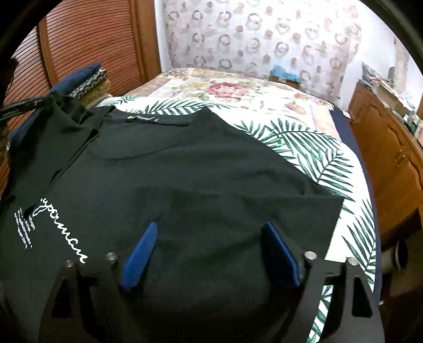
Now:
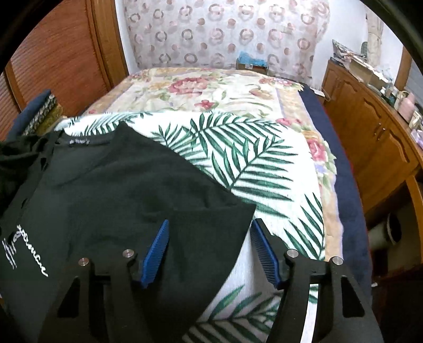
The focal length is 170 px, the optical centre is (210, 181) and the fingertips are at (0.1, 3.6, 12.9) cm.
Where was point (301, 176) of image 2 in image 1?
[358, 184]
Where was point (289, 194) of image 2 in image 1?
[353, 196]
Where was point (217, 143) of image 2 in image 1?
[299, 147]
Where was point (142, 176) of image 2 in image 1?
[238, 162]
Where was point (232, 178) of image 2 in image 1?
[316, 177]
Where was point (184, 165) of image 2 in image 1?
[281, 159]
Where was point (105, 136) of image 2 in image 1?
[182, 118]
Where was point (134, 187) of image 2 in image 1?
[230, 171]
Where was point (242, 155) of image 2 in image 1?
[319, 160]
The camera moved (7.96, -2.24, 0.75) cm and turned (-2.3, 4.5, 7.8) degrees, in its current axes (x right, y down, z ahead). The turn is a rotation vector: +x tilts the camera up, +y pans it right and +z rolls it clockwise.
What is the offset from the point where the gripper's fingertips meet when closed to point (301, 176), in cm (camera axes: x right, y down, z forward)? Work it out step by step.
Same point in image 1: (358, 184)
Lens distortion: too large to triangulate
Depth by eye ≈ 15.9 cm
Right of the camera ≈ 9.6 cm
Down from the camera ≈ -0.5 cm
From the fingertips = (right, down, depth) - fingertips = (9.6, -0.5, 15.9) - (0.1, 3.6, 12.9) = (9.5, -4.1, 3.0) cm
Would the fingertips close on that exact spot? no
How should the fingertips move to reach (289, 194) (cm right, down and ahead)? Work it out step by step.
Same point in image 1: (353, 196)
Lens distortion: too large to triangulate
Depth by eye ≈ 14.7 cm
Right of the camera ≈ 7.5 cm
Down from the camera ≈ 1.2 cm
From the fingertips = (right, down, depth) - fingertips = (7.5, 1.2, 14.7) - (0.1, 3.6, 12.9) = (7.4, -2.4, 1.8) cm
Would the fingertips close on that exact spot? no
